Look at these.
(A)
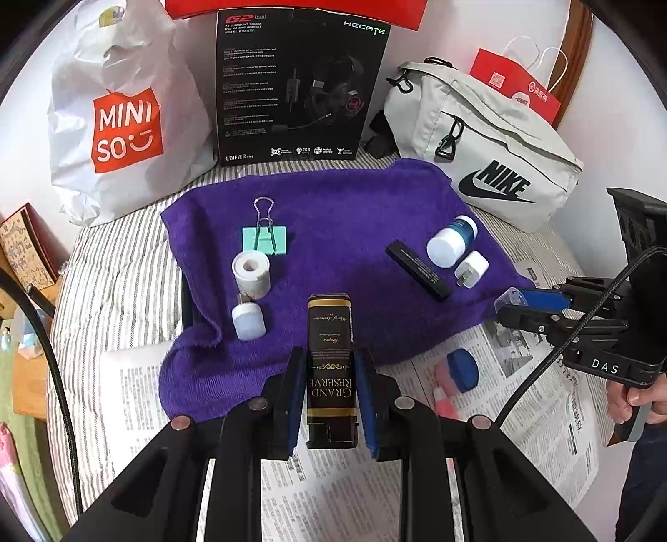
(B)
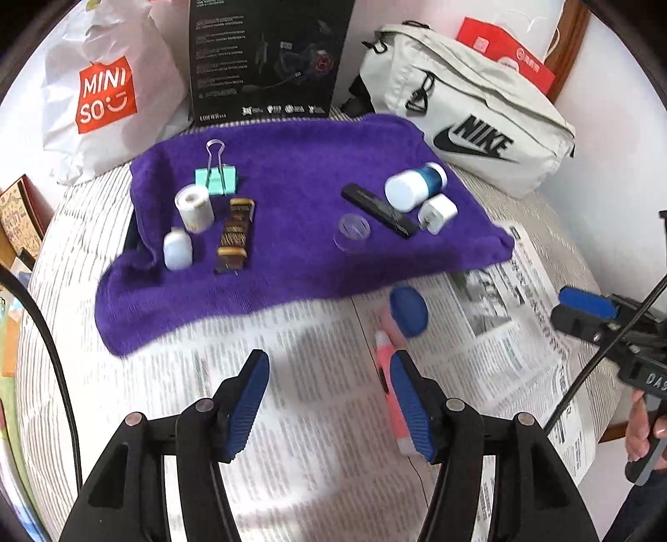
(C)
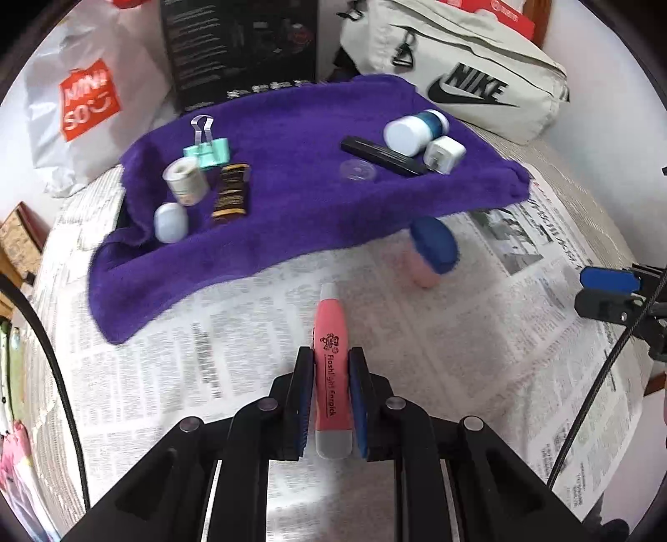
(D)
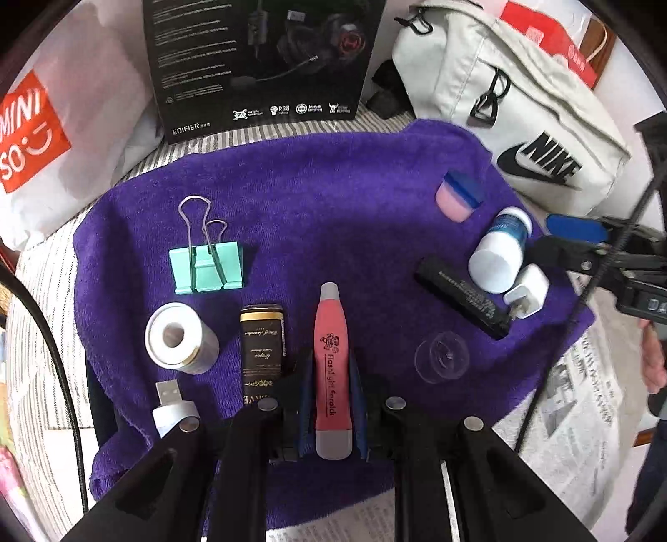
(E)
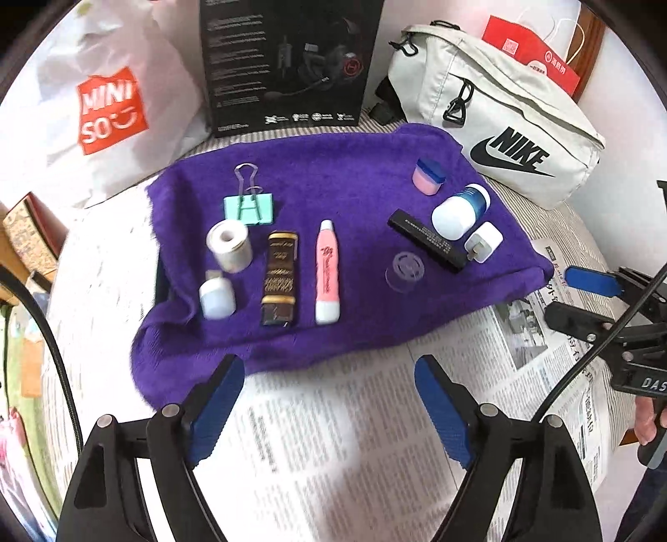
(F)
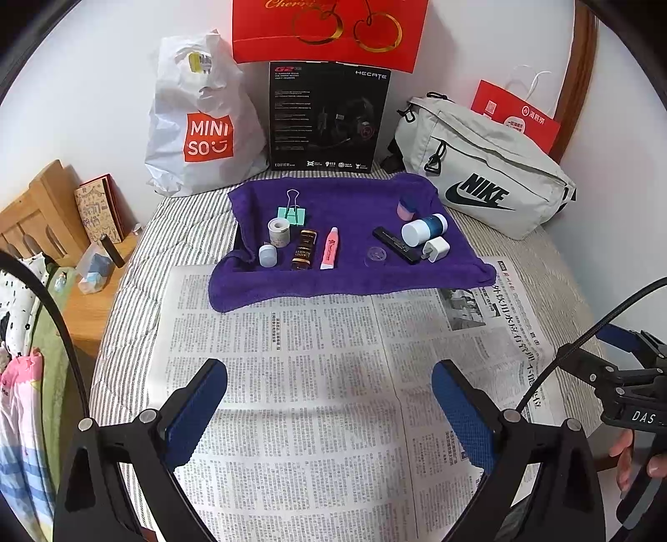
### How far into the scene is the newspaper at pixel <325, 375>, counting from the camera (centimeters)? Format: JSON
{"estimate_cm": 25.4}

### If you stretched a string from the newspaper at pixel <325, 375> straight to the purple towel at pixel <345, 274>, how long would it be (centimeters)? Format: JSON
{"estimate_cm": 11.4}

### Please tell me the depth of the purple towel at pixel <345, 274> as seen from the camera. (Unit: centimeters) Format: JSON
{"estimate_cm": 29.2}

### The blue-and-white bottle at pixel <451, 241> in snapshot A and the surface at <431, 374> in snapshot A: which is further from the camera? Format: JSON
{"estimate": "blue-and-white bottle at pixel <451, 241> in snapshot A"}

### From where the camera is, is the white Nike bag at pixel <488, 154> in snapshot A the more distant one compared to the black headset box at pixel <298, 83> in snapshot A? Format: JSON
{"estimate": true}

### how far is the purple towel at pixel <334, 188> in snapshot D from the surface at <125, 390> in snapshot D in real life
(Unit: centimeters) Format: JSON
{"estimate_cm": 18.8}

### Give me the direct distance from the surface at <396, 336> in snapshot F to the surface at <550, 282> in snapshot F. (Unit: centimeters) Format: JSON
{"estimate_cm": 38.3}

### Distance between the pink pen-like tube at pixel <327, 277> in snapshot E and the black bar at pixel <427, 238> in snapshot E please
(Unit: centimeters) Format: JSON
{"estimate_cm": 9.8}

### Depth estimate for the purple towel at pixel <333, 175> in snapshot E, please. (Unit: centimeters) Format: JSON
{"estimate_cm": 25.2}

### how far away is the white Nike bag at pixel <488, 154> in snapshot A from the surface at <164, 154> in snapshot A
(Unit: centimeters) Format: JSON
{"estimate_cm": 41.9}

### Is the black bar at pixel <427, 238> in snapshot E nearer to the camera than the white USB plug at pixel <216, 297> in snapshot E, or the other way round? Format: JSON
{"estimate": "white USB plug"}

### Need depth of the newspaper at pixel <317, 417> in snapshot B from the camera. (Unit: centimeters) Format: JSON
{"estimate_cm": 14.9}

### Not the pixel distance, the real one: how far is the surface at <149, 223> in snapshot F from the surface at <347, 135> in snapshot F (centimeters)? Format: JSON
{"estimate_cm": 40.8}

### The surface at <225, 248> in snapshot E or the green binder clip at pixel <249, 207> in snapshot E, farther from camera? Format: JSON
{"estimate": "green binder clip at pixel <249, 207> in snapshot E"}

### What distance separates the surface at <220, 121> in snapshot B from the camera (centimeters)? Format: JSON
{"estimate_cm": 29.6}

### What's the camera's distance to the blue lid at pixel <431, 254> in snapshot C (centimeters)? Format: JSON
{"estimate_cm": 12.6}

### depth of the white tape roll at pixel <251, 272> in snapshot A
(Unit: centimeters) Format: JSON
{"estimate_cm": 19.0}

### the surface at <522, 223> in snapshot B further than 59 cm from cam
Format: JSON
{"estimate": false}

